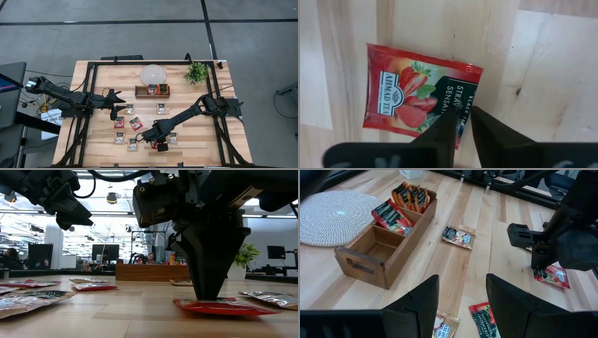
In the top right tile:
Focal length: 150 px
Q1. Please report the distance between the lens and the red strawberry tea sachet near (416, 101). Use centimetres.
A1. 8.9

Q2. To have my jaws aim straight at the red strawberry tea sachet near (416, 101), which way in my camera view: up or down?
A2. up

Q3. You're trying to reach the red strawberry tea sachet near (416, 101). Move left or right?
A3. left

